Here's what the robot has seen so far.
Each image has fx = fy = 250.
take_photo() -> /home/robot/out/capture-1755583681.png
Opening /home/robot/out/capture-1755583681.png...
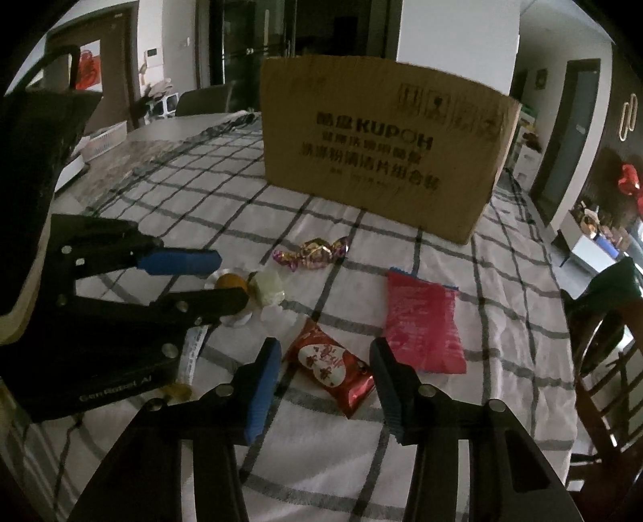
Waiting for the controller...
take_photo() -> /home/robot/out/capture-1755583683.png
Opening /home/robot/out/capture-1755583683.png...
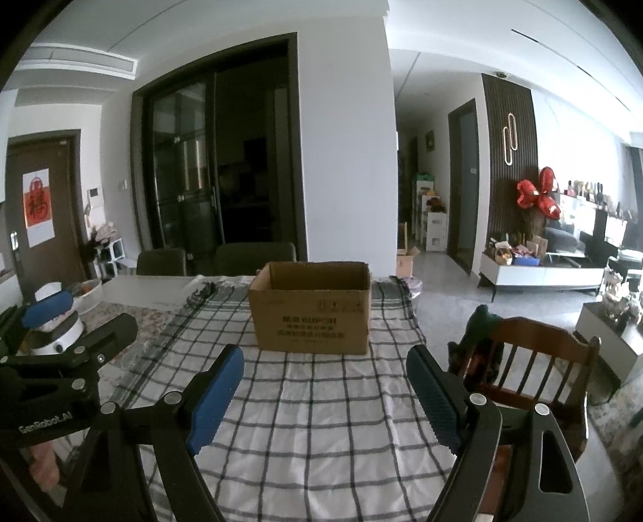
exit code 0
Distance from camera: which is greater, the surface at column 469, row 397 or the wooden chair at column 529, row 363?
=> the wooden chair at column 529, row 363
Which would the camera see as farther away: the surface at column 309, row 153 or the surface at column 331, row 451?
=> the surface at column 309, row 153
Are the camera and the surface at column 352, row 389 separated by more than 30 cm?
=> yes
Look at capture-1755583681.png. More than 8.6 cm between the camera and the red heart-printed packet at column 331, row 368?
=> yes
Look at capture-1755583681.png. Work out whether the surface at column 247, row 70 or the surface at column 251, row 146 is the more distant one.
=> the surface at column 247, row 70
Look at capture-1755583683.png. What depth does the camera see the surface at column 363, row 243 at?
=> 161.5 cm
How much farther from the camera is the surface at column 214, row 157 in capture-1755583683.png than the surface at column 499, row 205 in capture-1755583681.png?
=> 137.3 cm
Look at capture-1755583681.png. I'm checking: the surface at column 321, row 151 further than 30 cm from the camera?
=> no
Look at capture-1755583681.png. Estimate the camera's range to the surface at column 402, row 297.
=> 15.2 cm
